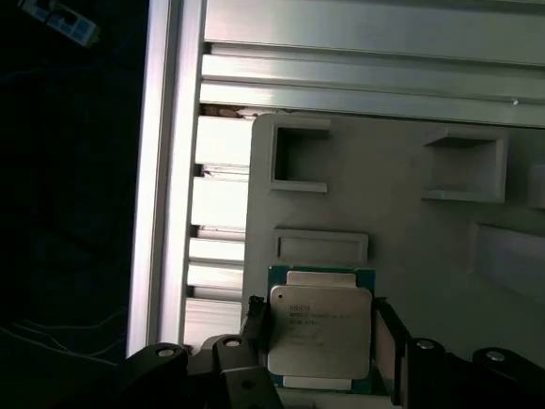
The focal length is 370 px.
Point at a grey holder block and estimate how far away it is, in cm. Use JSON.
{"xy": [466, 157], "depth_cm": 22.9}
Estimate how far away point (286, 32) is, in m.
0.24
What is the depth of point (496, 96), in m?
0.24
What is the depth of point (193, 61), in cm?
24.0
